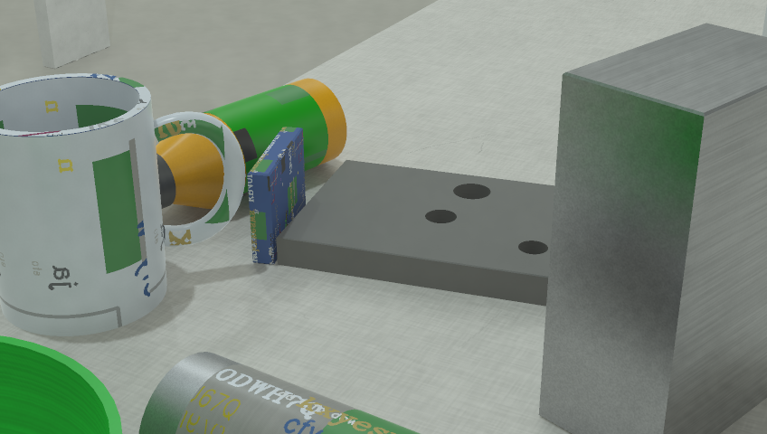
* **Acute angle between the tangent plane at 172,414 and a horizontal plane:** 45°
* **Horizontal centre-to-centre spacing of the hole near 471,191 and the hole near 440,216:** 0.035 metres
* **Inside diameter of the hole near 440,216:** 0.016 metres
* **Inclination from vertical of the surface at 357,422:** 80°
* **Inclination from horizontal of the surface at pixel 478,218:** 0°
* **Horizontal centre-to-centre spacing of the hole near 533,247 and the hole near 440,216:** 0.054 metres
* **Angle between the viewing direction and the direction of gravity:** 64°
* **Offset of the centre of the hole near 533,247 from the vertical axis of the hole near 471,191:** 0.068 metres
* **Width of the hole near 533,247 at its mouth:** 0.014 metres
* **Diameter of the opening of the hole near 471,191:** 0.020 metres
